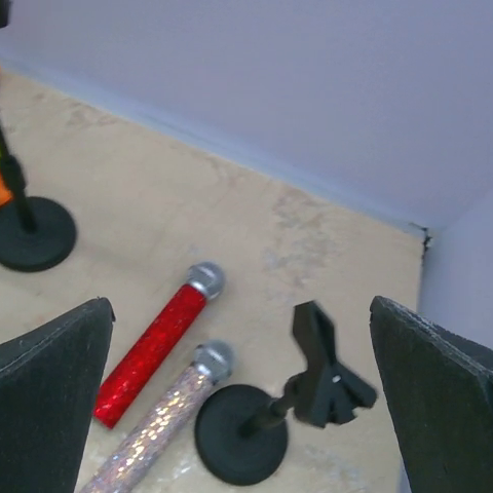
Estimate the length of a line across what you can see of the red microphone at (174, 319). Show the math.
Actual size ≈ 22.3 cm
Edges: (98, 420), (216, 265)
Size in the image = √((216 − 98)² + (420 − 265)²) = 195 px
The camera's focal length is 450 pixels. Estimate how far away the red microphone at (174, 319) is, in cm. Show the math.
Distance from the camera = focal length × actual size ÷ size in the image = 450 × 22.3 ÷ 195 = 51.5 cm
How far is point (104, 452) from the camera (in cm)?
47.7
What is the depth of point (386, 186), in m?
0.711
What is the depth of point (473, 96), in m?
0.555
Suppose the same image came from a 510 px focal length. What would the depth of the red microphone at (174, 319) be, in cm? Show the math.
Distance from the camera = focal length × actual size ÷ size in the image = 510 × 22.3 ÷ 195 = 58.3 cm
